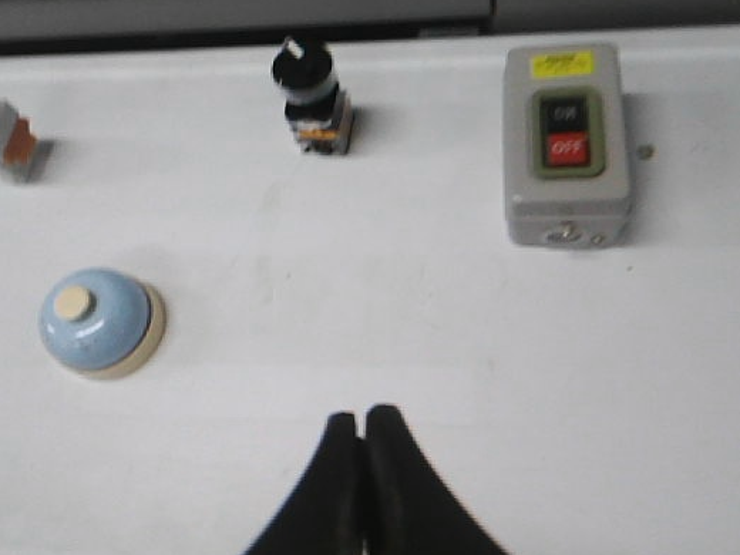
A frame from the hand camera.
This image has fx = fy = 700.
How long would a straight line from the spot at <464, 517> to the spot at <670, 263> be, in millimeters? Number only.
318
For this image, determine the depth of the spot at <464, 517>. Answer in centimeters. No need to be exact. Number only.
8
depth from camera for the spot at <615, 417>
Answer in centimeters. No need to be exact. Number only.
34
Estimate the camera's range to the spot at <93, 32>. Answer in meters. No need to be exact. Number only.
0.49
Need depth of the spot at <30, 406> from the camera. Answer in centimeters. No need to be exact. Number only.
39
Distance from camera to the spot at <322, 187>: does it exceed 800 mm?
no
